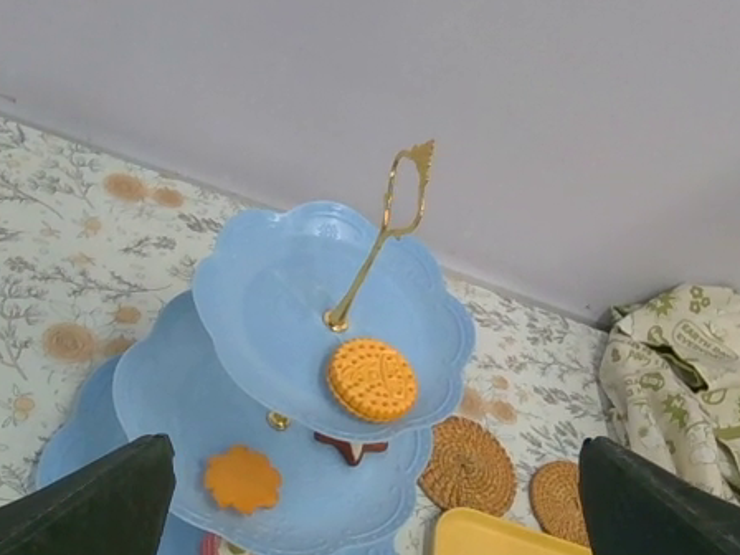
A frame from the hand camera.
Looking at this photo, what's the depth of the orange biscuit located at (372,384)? about 356 mm
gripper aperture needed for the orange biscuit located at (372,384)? about 48 mm
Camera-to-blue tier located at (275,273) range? about 388 mm
